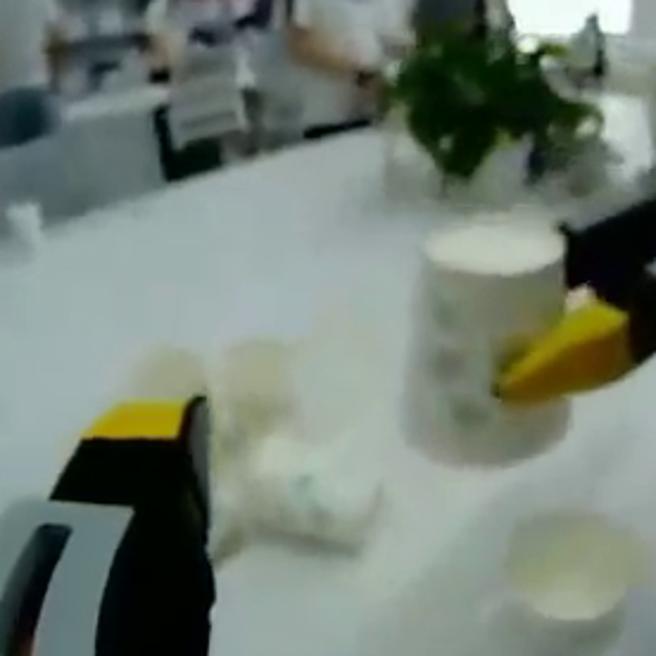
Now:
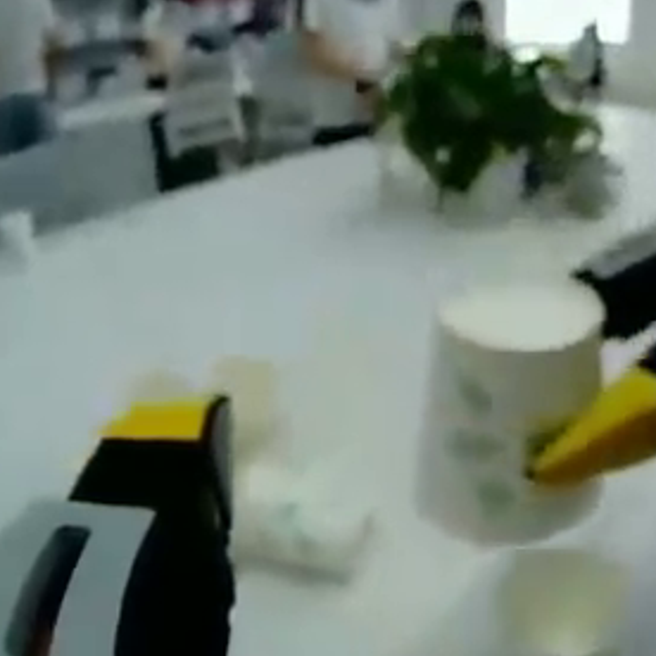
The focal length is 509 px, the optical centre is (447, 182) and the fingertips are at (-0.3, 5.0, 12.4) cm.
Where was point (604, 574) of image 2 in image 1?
[614, 538]
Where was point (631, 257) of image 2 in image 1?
[603, 212]
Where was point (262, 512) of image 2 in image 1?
[278, 485]
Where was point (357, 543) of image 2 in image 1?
[369, 514]
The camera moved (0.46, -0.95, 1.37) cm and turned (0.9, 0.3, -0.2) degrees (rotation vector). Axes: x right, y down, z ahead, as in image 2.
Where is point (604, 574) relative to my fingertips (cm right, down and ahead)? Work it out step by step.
In image 1: (614, 538)
Lens distortion: too large to triangulate
Depth by eye ≈ 19.0 cm
Right of the camera ≈ 7.9 cm
Down from the camera ≈ 19.7 cm
Offset = (right, down, depth) − fingertips = (7.9, 19.7, 19.0) − (-0.3, 5.0, 12.4) = (8.2, 14.7, 6.6) cm
Between the fingers? no
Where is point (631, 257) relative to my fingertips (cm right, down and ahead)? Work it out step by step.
In image 1: (603, 212)
Lens distortion: too large to triangulate
Depth by eye ≈ 20.9 cm
Right of the camera ≈ 8.0 cm
Down from the camera ≈ 3.3 cm
Offset = (right, down, depth) − fingertips = (8.0, 3.3, 20.9) − (-0.3, 5.0, 12.4) = (8.3, -1.7, 8.5) cm
Between the fingers? no
